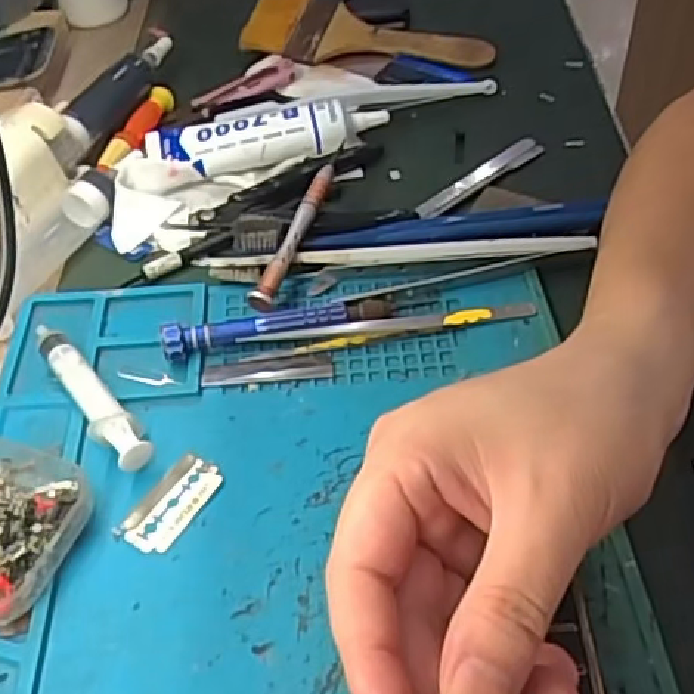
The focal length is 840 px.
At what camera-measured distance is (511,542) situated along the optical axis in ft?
0.707

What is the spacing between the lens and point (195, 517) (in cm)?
31.8

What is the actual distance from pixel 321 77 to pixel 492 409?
0.348 m

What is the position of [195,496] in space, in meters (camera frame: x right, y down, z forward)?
(-0.059, 0.058, 0.324)

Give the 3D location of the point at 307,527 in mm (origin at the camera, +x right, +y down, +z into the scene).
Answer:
(-15, 68, 314)

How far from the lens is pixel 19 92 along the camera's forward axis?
0.510 metres

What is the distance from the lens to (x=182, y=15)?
0.603 meters

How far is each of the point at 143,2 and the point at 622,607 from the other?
0.553 meters

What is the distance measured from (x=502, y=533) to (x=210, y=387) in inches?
6.95

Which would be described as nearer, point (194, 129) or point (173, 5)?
point (194, 129)

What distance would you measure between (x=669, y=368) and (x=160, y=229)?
264 mm

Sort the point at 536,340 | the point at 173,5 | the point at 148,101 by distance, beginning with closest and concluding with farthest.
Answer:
the point at 536,340, the point at 148,101, the point at 173,5

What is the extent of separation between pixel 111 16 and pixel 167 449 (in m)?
0.424

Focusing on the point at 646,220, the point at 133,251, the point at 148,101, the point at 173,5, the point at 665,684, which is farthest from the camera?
the point at 173,5

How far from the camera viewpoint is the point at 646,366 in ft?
0.816

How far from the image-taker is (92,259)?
1.392 ft

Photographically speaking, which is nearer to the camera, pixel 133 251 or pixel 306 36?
pixel 133 251

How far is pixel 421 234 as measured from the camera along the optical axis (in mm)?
407

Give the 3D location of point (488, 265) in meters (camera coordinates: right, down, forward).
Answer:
(0.066, -0.039, 0.394)

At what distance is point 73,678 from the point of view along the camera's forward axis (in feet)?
0.919

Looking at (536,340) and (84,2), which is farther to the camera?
(84,2)

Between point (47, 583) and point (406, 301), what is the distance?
0.633 feet

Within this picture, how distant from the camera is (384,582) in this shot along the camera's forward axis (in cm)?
21.9
